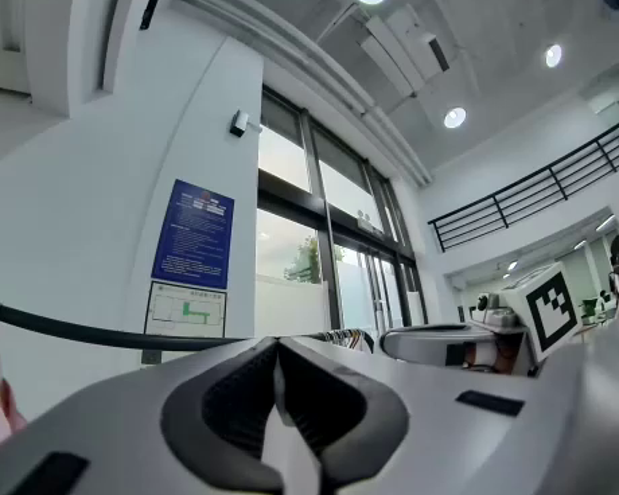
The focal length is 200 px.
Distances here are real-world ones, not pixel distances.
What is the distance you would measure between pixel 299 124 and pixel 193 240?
2667 mm

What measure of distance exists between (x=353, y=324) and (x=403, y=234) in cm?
283.7

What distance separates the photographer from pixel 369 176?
12.711ft

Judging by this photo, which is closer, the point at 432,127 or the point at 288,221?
the point at 288,221

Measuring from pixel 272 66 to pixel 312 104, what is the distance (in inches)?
33.73

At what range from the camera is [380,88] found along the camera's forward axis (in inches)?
133.24

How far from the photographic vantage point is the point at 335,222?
2.08m

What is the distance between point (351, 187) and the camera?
10.190 ft

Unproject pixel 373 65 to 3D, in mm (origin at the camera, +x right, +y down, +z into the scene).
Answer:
(1300, -3291, 2940)

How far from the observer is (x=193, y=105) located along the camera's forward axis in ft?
3.10

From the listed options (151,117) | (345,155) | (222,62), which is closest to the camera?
(151,117)

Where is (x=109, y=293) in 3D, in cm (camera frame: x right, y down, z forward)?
(-63.1, 16.0, 45.8)

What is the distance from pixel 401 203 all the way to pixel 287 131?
3.19 meters

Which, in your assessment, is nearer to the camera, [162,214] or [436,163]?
[162,214]

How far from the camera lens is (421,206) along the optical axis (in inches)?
202.24

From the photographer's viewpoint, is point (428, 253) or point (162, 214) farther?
point (428, 253)

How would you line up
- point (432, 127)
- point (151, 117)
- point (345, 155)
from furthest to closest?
point (432, 127)
point (345, 155)
point (151, 117)

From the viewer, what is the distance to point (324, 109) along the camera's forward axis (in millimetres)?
2911

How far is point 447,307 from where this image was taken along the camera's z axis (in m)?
3.94

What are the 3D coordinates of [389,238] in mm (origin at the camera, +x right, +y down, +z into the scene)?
(1218, -127, 3055)

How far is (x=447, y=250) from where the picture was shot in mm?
4513

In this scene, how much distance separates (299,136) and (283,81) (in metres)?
0.89

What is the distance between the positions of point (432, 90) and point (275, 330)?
5405 millimetres
